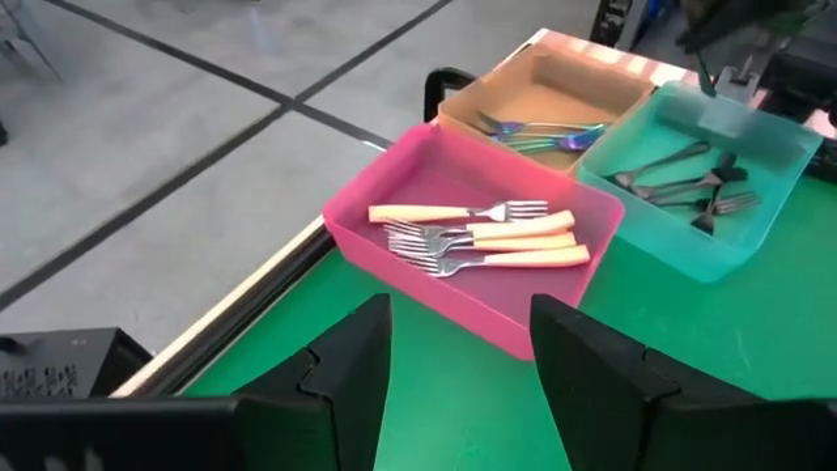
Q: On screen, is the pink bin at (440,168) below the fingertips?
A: no
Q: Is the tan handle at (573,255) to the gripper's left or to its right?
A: right
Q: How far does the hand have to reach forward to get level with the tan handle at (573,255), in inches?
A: 12.4 inches
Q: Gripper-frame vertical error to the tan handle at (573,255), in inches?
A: down 4.4 inches
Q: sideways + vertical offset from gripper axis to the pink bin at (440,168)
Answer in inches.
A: right 0.4 inches, down 1.7 inches
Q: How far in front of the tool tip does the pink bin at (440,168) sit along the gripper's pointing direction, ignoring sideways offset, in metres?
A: 0.446 metres
